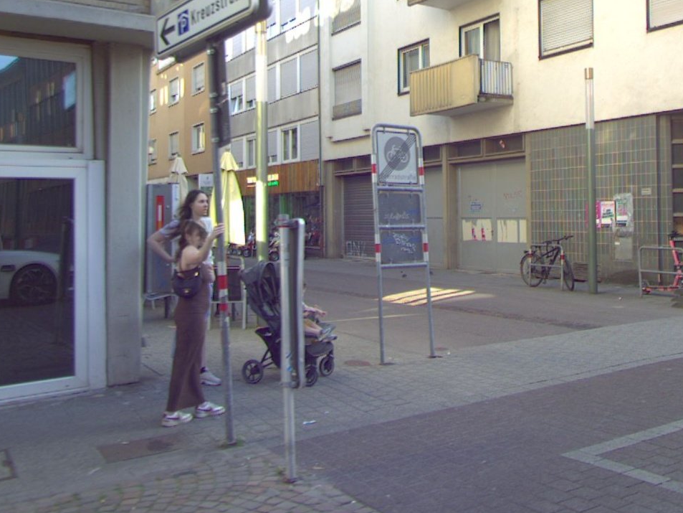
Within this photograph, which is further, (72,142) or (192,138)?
(192,138)

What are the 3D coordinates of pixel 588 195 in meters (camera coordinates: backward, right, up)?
(-14.09, 5.03, 1.19)

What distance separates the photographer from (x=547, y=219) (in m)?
17.6

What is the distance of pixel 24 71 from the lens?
6362 millimetres

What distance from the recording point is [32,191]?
6.37 meters

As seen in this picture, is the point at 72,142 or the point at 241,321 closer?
the point at 72,142

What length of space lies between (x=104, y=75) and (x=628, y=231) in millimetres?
12468

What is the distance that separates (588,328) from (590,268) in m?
5.13

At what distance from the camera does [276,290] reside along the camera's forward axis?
4462mm

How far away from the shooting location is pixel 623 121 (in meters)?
15.4

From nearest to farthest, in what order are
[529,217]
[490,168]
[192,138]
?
1. [529,217]
2. [490,168]
3. [192,138]

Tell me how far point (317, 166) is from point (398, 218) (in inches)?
780

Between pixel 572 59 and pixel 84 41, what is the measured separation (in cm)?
1298

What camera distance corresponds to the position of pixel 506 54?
60.3ft

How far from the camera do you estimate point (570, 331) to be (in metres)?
9.28

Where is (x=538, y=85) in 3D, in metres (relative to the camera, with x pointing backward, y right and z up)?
(-17.43, 5.01, 4.16)

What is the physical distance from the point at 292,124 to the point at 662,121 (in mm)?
17826

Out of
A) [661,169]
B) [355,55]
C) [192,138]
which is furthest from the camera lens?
[192,138]

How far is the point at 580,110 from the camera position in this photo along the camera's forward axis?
14044 mm

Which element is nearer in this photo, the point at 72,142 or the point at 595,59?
the point at 72,142

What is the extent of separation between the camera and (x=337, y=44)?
2569 centimetres

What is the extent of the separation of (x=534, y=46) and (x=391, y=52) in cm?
651

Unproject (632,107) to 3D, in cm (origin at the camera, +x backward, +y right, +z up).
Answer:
(-1507, 643, 315)
